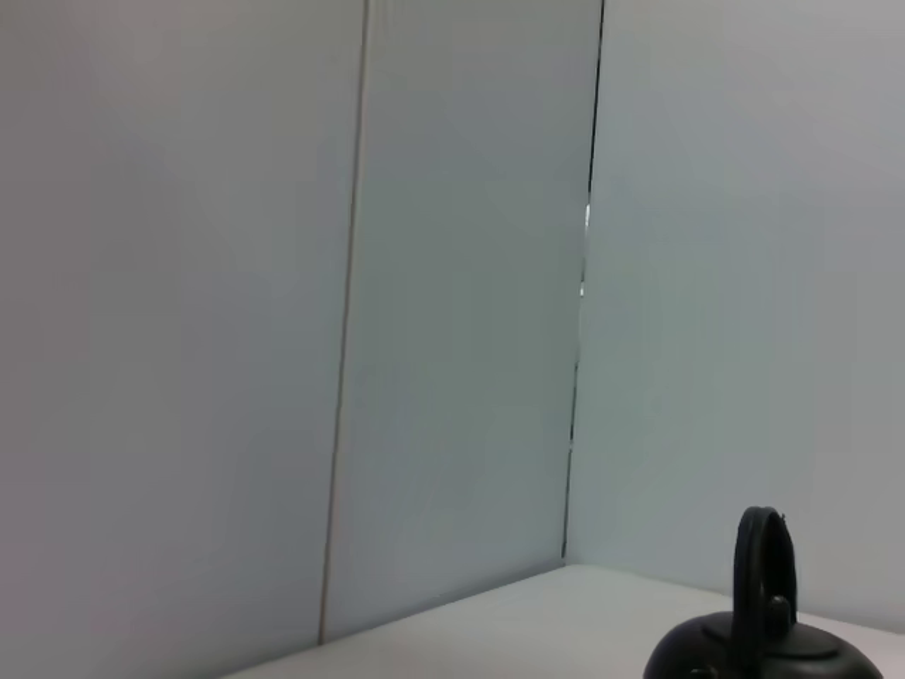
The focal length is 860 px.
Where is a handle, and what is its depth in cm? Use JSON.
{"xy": [765, 587], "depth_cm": 48.1}
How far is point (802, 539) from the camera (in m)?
0.882
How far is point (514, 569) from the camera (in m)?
0.920
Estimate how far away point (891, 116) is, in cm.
84.2
